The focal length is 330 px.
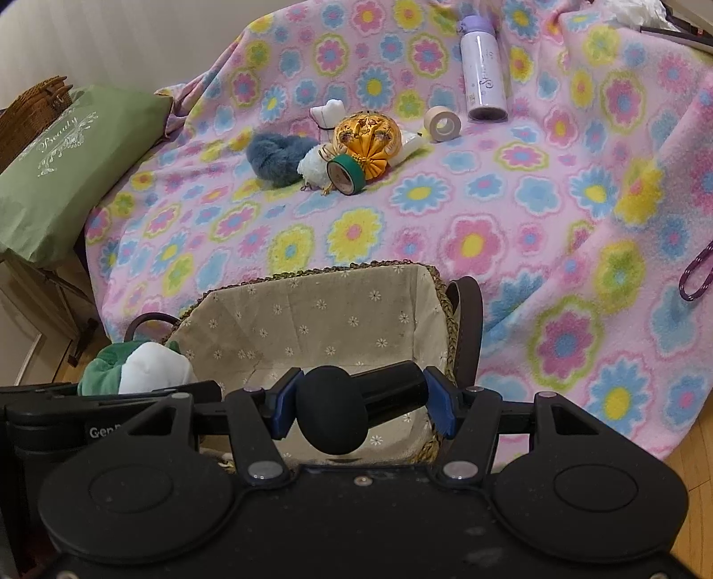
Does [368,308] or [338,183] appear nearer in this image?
[368,308]

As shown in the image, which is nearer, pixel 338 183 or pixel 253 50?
pixel 338 183

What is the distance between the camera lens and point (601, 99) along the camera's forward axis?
235 millimetres

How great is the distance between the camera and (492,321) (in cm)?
25.0

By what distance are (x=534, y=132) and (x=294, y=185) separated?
0.338 meters

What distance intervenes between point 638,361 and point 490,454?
0.792 feet

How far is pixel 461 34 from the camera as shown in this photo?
0.398 m

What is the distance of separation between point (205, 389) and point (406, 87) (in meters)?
0.514

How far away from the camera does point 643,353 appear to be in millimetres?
196

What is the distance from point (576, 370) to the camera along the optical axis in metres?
0.232

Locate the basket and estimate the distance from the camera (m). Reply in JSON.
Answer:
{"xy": [312, 312], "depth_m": 0.301}

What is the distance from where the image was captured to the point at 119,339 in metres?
0.364

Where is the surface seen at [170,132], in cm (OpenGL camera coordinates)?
(-44.1, 36.8, -59.5)

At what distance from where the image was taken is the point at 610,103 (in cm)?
22.4

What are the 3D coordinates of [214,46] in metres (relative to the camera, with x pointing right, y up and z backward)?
(-0.313, 0.518, -0.492)

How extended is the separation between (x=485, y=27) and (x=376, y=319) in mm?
488

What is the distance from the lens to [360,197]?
0.352 m

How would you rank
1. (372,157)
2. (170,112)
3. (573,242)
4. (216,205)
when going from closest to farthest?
(573,242) < (372,157) < (216,205) < (170,112)
